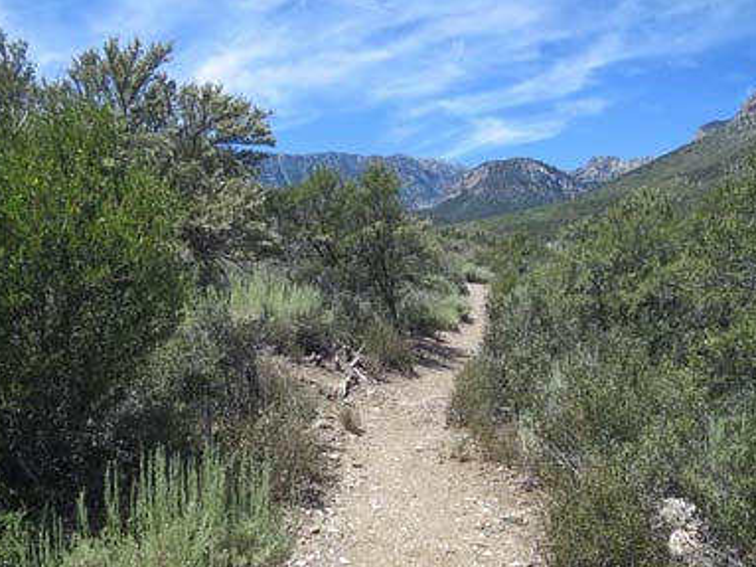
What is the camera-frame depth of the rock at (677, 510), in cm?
463.3
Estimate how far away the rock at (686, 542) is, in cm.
431.6
